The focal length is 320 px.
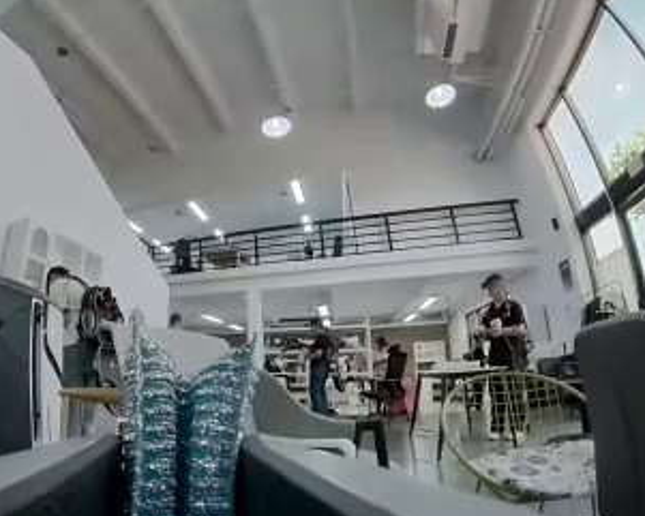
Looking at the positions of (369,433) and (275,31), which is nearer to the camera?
(369,433)

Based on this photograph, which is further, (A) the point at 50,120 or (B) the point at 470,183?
(B) the point at 470,183

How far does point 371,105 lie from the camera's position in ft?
18.619

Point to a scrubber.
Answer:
(183,414)

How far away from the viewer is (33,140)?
192.0 cm

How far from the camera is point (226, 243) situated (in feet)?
19.047

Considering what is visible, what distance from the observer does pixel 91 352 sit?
1439mm

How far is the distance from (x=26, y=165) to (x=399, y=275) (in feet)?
16.395

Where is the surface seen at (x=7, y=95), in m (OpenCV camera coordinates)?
(-2.327, -1.436, 1.626)

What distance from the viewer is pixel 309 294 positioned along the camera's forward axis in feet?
18.034

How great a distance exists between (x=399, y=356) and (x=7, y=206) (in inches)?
188.15

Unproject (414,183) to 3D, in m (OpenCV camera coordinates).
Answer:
(1.545, -1.219, 5.673)

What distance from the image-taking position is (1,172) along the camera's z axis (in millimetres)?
1531

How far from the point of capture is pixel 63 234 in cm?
204.1

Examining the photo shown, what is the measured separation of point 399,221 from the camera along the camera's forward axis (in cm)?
556.7

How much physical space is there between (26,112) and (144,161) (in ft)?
14.064

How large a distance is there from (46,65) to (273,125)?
383.5 cm

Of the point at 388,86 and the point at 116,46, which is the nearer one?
the point at 116,46
